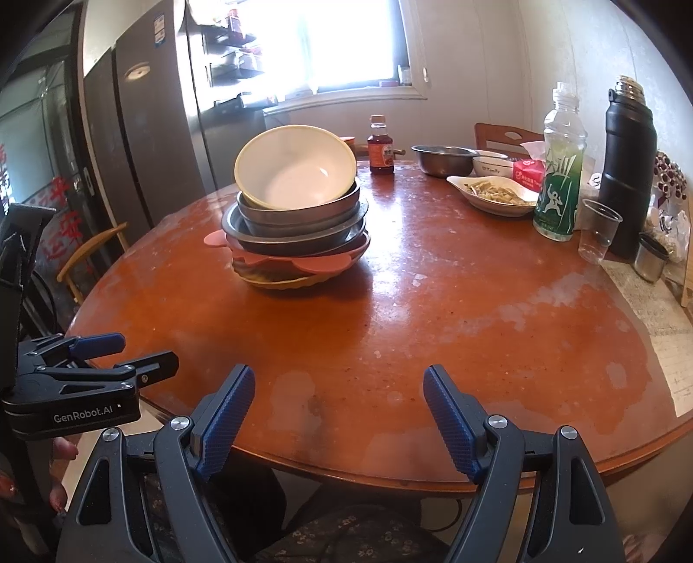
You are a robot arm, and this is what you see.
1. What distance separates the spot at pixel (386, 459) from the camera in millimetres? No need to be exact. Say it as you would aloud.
One hundred twenty-seven millimetres
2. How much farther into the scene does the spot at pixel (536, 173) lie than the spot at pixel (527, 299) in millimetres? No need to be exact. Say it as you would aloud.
One hundred forty-three millimetres
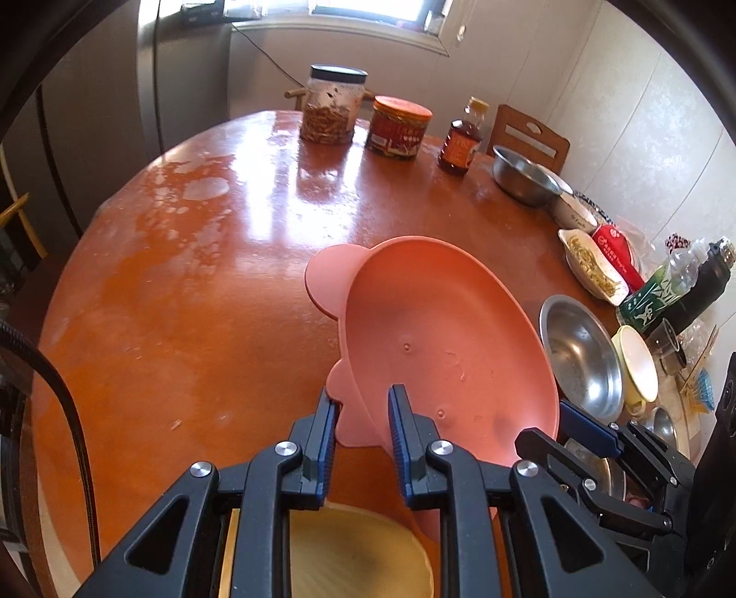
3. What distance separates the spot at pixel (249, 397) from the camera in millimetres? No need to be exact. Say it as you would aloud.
One hundred seventy-four millimetres
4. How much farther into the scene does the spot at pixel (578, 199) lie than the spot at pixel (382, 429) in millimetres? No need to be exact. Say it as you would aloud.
Four hundred nine millimetres
